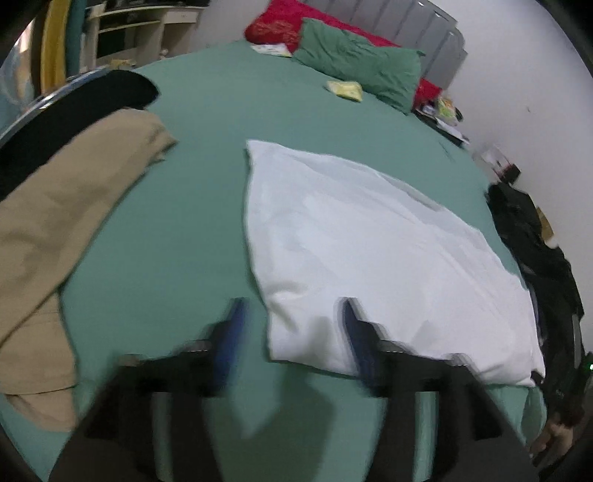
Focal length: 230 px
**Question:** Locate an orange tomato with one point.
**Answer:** I can't find the orange tomato in this picture.

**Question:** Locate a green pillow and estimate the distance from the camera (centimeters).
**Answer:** [363, 70], 76.9 cm

